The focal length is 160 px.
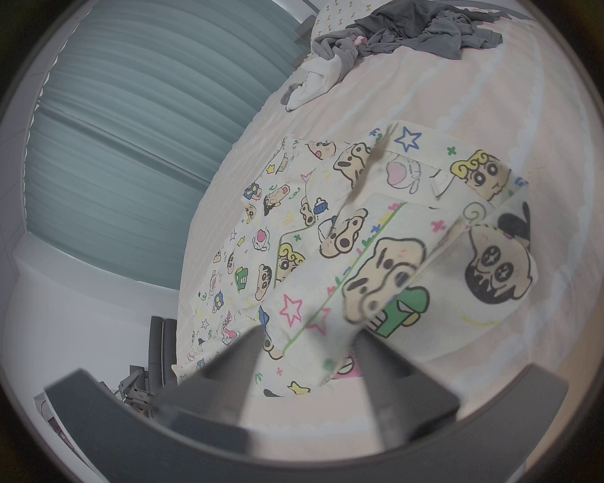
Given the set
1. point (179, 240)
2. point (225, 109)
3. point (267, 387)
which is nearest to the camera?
point (267, 387)

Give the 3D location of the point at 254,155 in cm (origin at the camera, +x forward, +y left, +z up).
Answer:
(47.4, 14.9, 27.6)

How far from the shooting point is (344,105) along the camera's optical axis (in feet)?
0.743

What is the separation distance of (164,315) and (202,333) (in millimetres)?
2121

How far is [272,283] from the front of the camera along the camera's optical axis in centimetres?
19.9

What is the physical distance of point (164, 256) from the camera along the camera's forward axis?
1.605 metres

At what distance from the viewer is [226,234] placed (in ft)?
1.326

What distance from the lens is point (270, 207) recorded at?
0.842 feet

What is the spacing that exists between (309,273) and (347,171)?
102mm

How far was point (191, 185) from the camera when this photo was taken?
1277 mm

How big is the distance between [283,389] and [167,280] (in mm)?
2515

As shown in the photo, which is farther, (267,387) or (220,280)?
(220,280)

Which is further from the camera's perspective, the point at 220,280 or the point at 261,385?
the point at 220,280

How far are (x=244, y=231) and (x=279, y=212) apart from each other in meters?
0.121

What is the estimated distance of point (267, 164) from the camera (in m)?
0.315

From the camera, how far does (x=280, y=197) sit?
245 millimetres

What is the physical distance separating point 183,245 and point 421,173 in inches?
83.51

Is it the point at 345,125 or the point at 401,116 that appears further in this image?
the point at 345,125

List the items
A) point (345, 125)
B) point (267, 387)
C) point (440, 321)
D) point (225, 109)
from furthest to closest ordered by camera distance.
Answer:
point (225, 109)
point (345, 125)
point (267, 387)
point (440, 321)

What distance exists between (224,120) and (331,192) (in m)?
1.455

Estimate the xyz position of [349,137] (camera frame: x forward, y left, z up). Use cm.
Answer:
(19.2, -6.6, 14.2)

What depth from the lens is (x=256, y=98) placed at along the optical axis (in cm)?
104.4

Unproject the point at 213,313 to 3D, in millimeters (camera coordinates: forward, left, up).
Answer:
(315, 195, -158)
